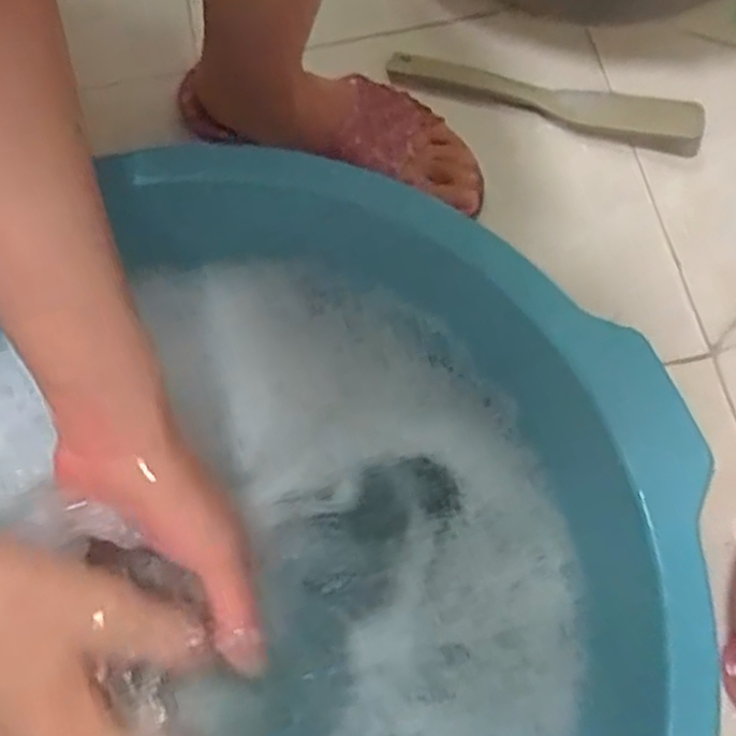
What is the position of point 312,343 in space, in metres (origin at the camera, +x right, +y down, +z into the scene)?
(-0.029, -0.014, 0.431)

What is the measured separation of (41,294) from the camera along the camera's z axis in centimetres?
31.5

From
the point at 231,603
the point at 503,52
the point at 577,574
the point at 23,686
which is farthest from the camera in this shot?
the point at 503,52

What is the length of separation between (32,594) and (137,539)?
0.149 ft

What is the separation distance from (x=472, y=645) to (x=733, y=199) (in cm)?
38.0

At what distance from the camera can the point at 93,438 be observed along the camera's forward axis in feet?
1.079

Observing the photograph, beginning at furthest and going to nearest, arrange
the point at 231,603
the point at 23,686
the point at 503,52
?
the point at 503,52 → the point at 231,603 → the point at 23,686

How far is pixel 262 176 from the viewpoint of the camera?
0.359 metres

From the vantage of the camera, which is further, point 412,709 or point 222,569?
point 412,709

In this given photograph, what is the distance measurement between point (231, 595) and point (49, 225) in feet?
0.535

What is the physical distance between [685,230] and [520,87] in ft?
0.536

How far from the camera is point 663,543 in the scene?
1.011ft

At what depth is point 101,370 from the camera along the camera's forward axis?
0.323 metres

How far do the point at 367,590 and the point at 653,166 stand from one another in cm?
37.3

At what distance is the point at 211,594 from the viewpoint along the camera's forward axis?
0.341 metres

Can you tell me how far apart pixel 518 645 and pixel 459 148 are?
0.330 meters

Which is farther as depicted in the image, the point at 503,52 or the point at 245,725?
the point at 503,52

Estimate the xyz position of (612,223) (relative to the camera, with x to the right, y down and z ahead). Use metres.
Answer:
(0.176, -0.104, 0.568)

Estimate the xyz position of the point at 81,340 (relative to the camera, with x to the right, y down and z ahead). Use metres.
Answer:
(-0.111, -0.011, 0.321)

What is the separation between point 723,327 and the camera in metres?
0.533

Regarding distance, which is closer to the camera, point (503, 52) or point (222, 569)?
point (222, 569)

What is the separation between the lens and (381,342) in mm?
432

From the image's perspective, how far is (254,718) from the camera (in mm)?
365
